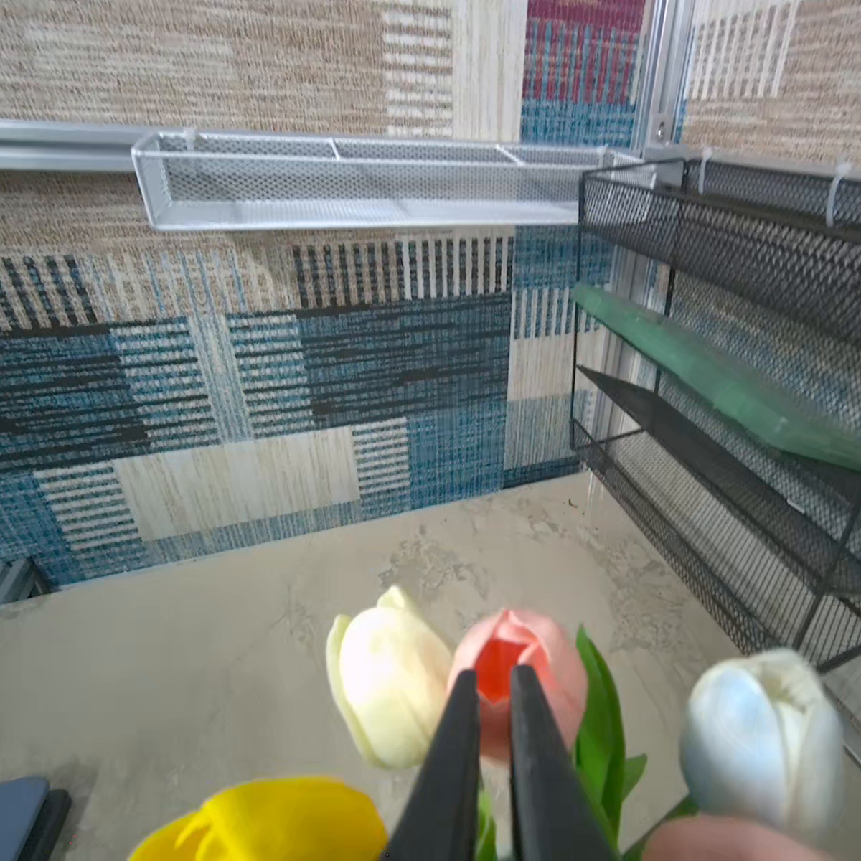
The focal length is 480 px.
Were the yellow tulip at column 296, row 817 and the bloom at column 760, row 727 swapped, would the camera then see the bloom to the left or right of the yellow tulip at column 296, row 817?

left

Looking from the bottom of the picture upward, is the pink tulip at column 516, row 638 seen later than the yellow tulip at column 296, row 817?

yes

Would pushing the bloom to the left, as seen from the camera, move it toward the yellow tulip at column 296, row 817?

yes

